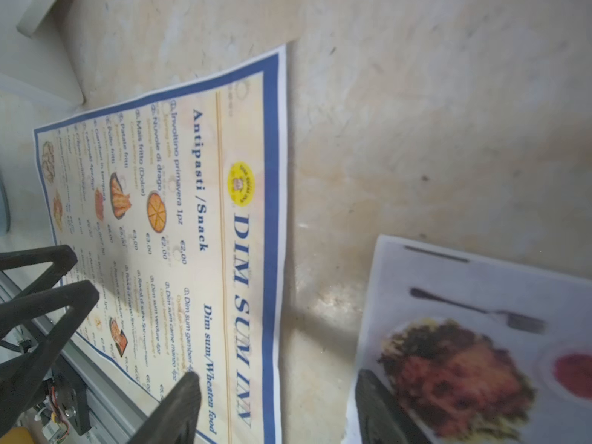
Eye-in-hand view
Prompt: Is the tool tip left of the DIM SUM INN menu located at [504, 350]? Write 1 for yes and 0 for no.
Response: 1

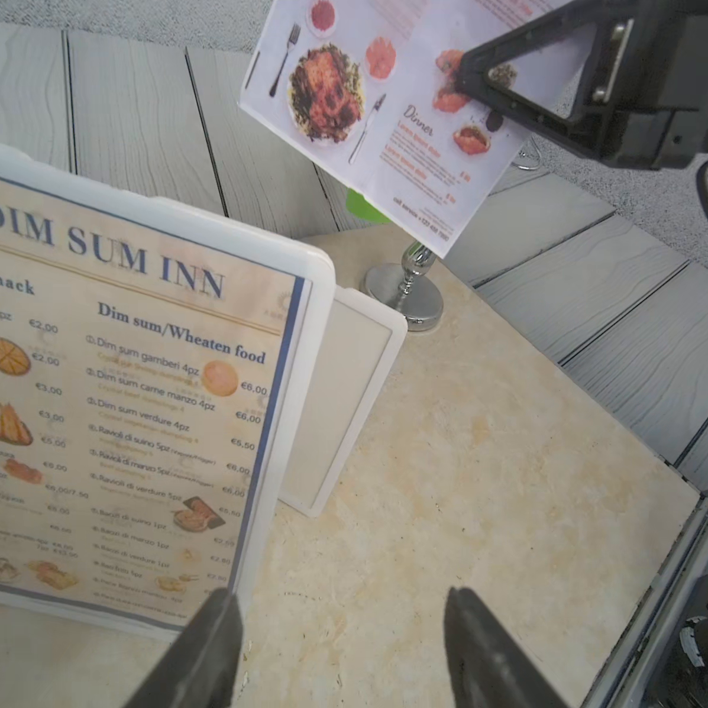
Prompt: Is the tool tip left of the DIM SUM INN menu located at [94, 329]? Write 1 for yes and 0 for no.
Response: 0

